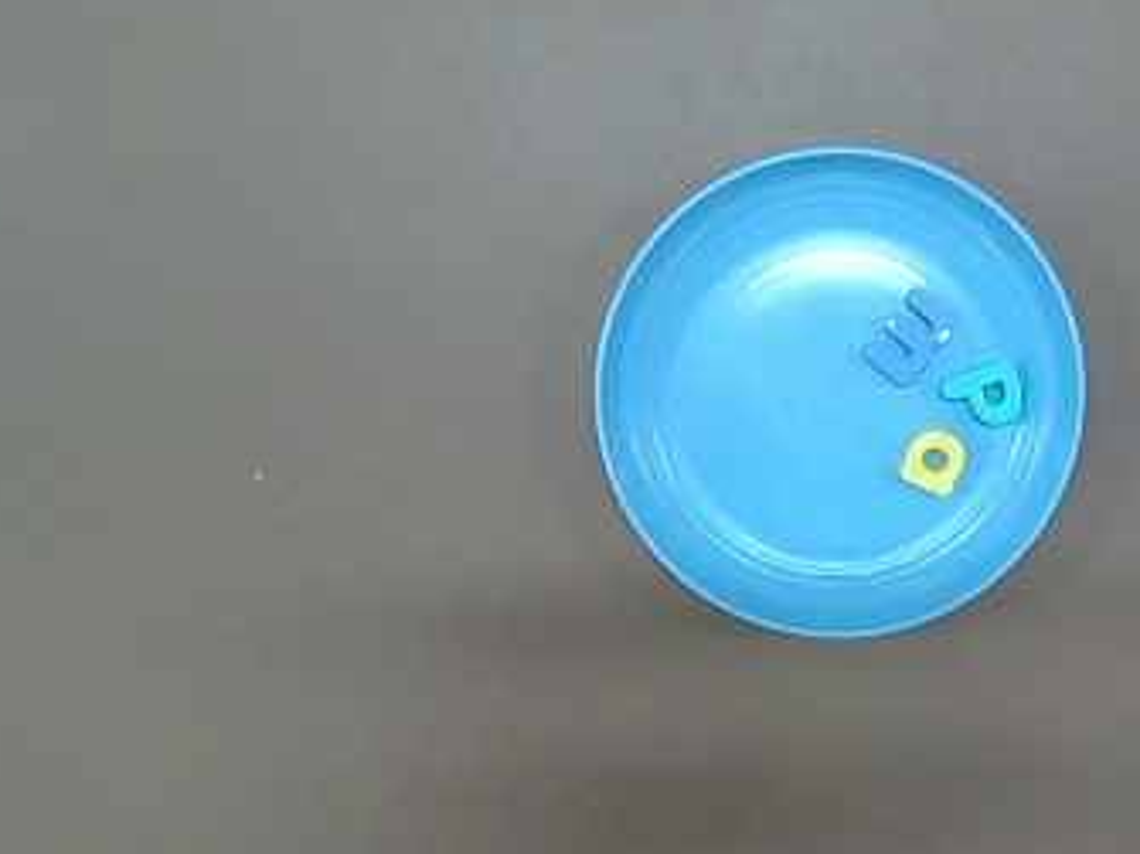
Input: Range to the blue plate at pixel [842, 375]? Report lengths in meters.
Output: I'd say 0.547 metres.
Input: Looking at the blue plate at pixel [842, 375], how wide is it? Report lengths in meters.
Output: 0.196 metres
